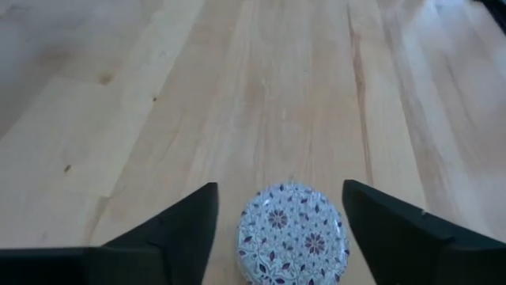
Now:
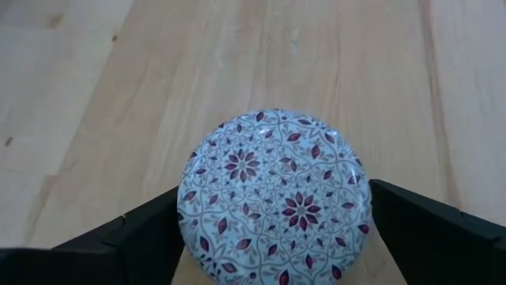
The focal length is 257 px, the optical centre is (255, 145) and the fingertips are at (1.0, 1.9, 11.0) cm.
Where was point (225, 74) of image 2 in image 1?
[237, 136]
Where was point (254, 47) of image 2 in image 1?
[257, 120]
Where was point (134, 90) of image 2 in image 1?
[171, 139]
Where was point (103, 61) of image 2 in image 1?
[145, 114]
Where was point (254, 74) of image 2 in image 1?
[257, 138]
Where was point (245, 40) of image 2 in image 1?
[251, 114]
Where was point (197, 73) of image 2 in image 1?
[217, 132]
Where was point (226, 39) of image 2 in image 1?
[238, 111]
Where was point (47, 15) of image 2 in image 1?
[99, 74]
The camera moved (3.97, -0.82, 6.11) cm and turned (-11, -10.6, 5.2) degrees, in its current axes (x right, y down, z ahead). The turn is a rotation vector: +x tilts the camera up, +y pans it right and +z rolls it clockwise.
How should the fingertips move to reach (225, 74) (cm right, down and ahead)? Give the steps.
Same point in image 1: (237, 136)
Lens distortion: small
With the camera's turn undone = (237, 136) rotated by (11, 10.6, -5.2) degrees = (282, 85)
Parallax in x = 282 − 225 = 57 px
Pixels from centre = 282 − 255 = 27 px
Depth = (focal length × move right − pixels from centre × move ahead) ÷ parallax = (257 × 3.97 − 27 × 6.11) ÷ 57 = (1020.29 − 164.97) ÷ 57 = 855.32 ÷ 57 = 15.0 cm
Right of the camera = (x − centre x) × depth ÷ focal length = (225 − 255) × 15.0 ÷ 257 = -1.8 cm
Down from the camera = (y − centre y) × depth ÷ focal length = (74 − 145) × 15.0 ÷ 257 = -4.1 cm
From the fingertips = (right, down, depth) − fingertips = (-1.8, -4.1, 15.0) − (1.0, 1.9, 11.0) = (-2.8, -6.0, 4.0) cm
Between the fingers? no
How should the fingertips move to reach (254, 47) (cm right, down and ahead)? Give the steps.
Same point in image 1: (257, 120)
Lens distortion: small
With the camera's turn undone = (257, 120) rotated by (11, 10.6, -5.2) degrees = (302, 65)
Parallax in x = 302 − 254 = 48 px
Pixels from centre = 302 − 255 = 47 px
Depth = (focal length × move right − pixels from centre × move ahead) ÷ parallax = (257 × 3.97 − 47 × 6.11) ÷ 48 = (1020.29 − 287.17) ÷ 48 = 733.12 ÷ 48 = 15.3 cm
Right of the camera = (x − centre x) × depth ÷ focal length = (254 − 255) × 15.3 ÷ 257 = -0.1 cm
Down from the camera = (y − centre y) × depth ÷ focal length = (47 − 145) × 15.3 ÷ 257 = -5.8 cm
From the fingertips = (right, down, depth) − fingertips = (-0.1, -5.8, 15.3) − (1.0, 1.9, 11.0) = (-1.1, -7.7, 4.3) cm
Between the fingers? no
